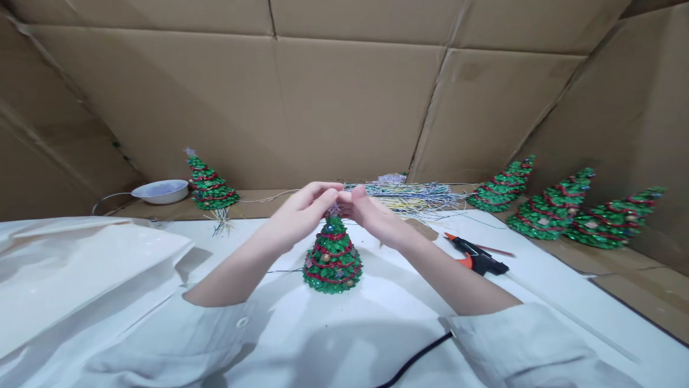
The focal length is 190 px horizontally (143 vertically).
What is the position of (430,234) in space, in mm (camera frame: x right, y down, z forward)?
(194, 121, 410)

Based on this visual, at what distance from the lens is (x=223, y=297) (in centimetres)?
16.6

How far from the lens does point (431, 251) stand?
0.191 meters

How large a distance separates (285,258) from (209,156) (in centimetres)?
48.3

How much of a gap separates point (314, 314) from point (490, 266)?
31.0cm

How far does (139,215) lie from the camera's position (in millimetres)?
482

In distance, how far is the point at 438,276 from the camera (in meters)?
0.196

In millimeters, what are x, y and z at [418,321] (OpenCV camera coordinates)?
(104, 236, 244)

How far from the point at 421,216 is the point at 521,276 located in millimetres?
227

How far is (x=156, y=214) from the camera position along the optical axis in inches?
18.90

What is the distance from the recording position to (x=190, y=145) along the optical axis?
22.34 inches

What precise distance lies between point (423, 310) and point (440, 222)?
0.269 metres

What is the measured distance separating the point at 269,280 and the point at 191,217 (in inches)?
12.47

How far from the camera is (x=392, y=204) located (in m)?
0.493

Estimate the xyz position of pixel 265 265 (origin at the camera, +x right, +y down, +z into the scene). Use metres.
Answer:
(-0.075, 0.090, 0.173)

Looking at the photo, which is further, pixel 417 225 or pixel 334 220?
pixel 417 225

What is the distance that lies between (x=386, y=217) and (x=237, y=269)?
0.152m

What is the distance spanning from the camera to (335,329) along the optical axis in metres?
0.237

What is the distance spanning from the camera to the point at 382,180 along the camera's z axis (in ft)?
2.191
